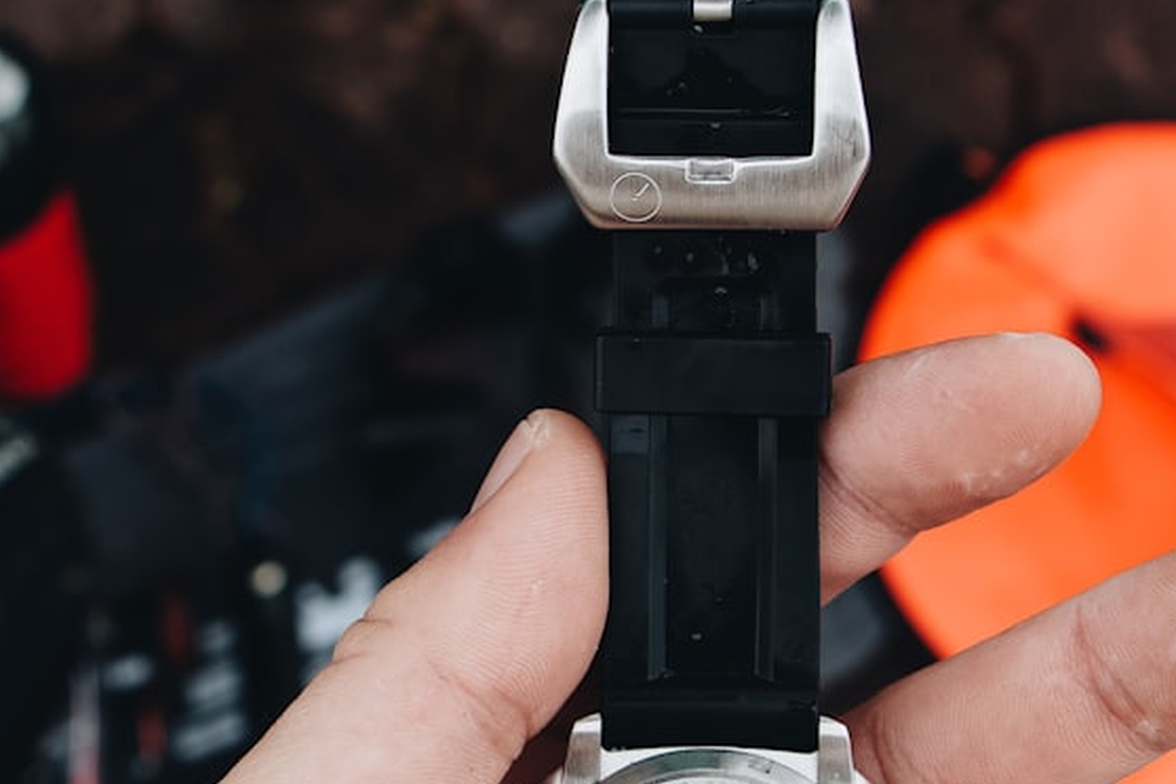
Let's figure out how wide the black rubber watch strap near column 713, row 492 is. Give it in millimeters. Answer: 22 millimeters
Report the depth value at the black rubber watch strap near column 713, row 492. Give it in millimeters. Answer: 274 millimeters
